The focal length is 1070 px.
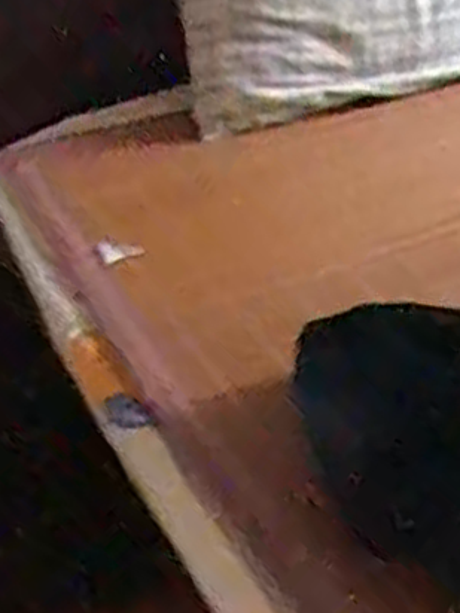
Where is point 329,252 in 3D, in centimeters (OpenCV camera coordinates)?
(9.5, -5.1, 101.9)

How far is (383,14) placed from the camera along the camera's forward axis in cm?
120.5

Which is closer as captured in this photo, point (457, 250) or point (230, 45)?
point (457, 250)

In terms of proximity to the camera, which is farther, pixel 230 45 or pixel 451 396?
pixel 230 45

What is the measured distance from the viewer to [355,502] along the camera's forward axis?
673mm

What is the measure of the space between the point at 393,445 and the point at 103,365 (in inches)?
10.87

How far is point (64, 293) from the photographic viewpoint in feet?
2.90

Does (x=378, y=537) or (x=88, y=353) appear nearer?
(x=378, y=537)

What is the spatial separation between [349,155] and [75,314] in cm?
36.0

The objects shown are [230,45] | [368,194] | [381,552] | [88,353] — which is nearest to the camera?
[381,552]

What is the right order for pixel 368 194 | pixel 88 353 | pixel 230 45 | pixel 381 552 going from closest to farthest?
pixel 381 552
pixel 88 353
pixel 368 194
pixel 230 45

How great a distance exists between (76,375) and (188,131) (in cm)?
38.9

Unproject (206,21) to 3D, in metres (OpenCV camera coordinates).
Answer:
(-0.023, -0.298, 1.150)

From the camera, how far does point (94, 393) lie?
83.9cm

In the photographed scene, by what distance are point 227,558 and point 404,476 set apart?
122 millimetres

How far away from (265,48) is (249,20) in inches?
1.39

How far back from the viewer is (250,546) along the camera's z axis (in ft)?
2.20

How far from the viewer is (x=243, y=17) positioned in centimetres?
117.4

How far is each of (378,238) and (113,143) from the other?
33.3cm

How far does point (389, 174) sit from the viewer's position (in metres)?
1.07

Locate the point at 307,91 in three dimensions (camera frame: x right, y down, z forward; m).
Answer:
(0.085, -0.233, 1.175)

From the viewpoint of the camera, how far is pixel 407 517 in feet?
2.15

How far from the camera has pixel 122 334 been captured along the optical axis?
87.1 cm
